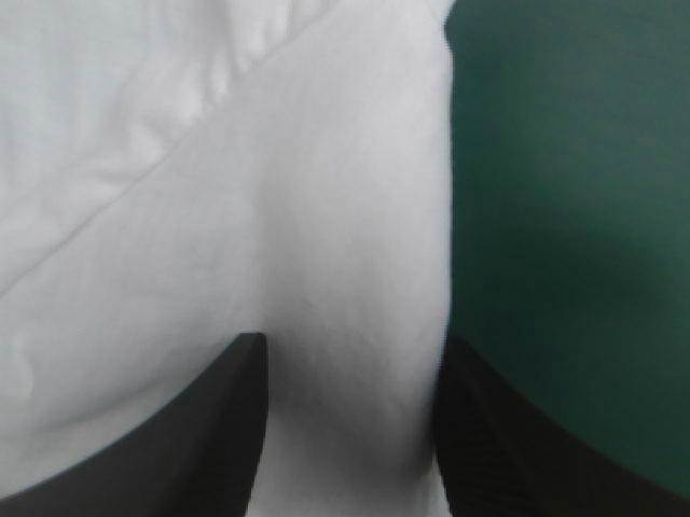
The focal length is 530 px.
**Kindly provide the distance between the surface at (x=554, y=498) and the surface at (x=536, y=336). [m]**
Best guess: 0.063m.

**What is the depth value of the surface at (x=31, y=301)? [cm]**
Its depth is about 13.5cm.

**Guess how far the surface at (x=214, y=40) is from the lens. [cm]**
I'd say 11.7cm.

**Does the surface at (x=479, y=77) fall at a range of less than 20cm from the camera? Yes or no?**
Yes.

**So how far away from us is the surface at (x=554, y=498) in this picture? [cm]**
Depth: 6.3cm.

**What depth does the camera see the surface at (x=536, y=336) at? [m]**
The surface at (x=536, y=336) sits about 0.122m away.

